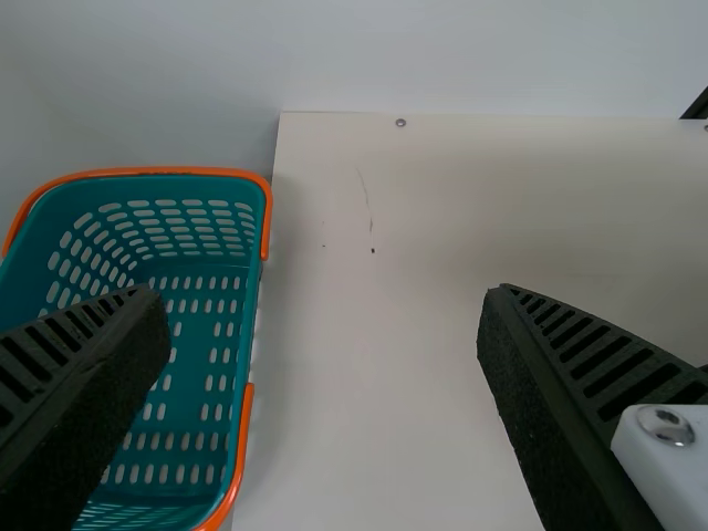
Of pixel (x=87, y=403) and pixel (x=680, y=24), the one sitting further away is pixel (x=680, y=24).
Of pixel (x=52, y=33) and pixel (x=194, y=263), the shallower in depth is pixel (x=52, y=33).
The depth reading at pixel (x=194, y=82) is 558 millimetres.
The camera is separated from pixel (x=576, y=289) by 483 millimetres.
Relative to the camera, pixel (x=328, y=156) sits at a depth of 567 millimetres.
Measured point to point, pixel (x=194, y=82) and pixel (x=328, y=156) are 199 millimetres apart.
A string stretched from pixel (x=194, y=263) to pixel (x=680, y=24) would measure 691 millimetres.
